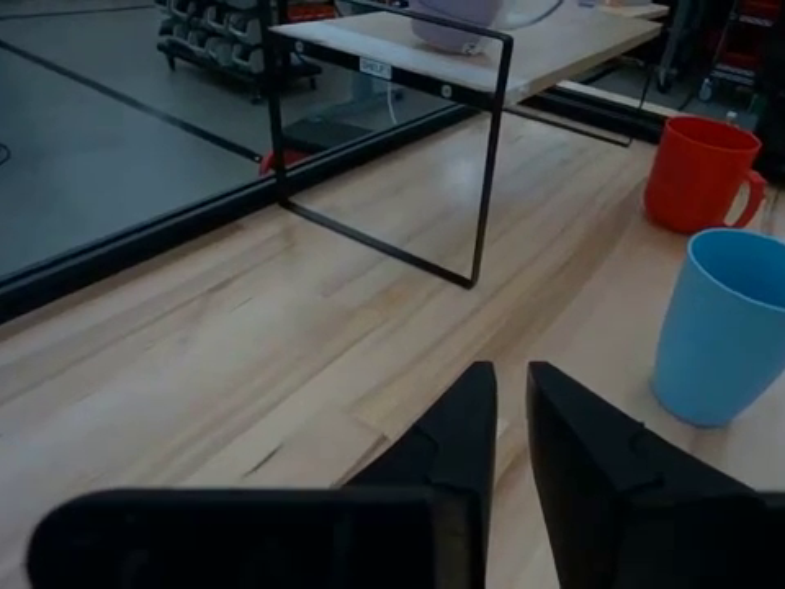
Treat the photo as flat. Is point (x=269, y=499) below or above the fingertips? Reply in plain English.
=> In the photo, point (x=269, y=499) is below the fingertips.
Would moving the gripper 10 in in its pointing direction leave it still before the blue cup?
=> no
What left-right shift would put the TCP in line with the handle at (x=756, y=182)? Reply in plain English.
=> With respect to the gripper tips, the lateral displacement of the handle at (x=756, y=182) is 9.2 in right.
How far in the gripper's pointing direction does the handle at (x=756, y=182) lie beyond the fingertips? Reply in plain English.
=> The along-axis distance from the fingertips to the handle at (x=756, y=182) works out to 14.1 in.
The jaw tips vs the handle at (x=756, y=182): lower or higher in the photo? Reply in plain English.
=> The jaw tips are lower in the photo.
